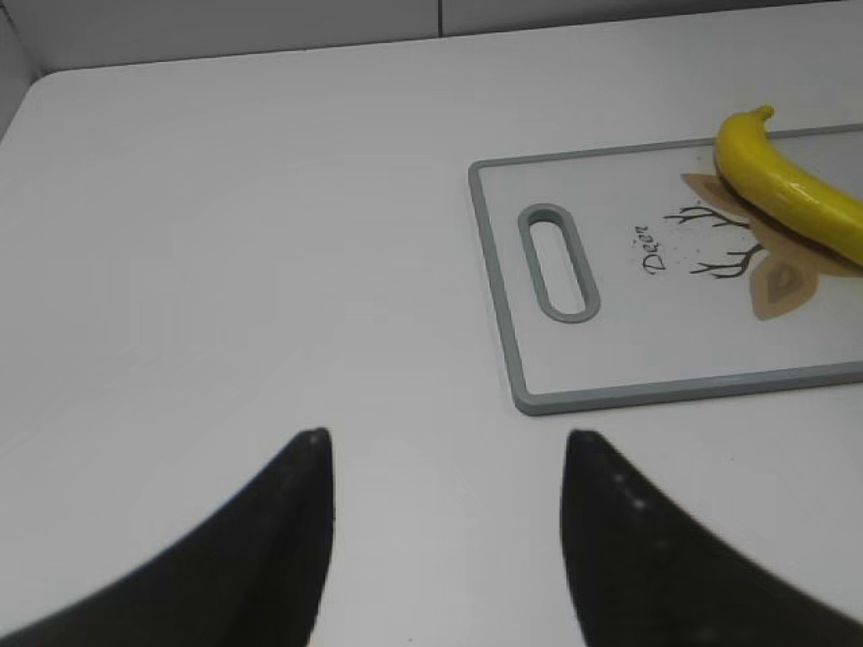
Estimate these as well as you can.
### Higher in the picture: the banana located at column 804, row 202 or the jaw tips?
the banana located at column 804, row 202

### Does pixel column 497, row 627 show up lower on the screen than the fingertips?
yes

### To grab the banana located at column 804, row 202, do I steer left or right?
right

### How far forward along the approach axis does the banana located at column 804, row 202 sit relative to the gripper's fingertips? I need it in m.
about 0.33 metres

